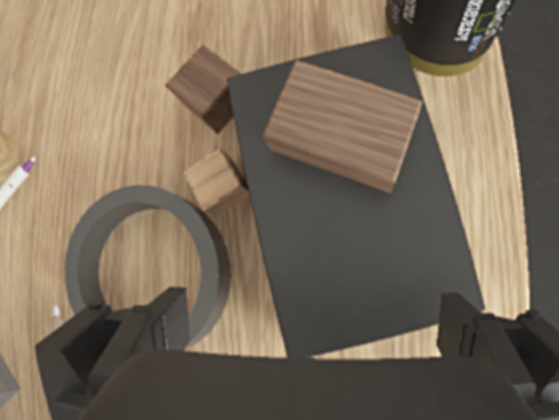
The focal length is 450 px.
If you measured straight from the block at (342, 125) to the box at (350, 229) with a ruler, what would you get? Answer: around 4.5 cm
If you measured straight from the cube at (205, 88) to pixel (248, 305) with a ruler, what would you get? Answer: around 12.0 cm
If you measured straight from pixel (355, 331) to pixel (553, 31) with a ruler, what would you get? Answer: around 115.1 cm
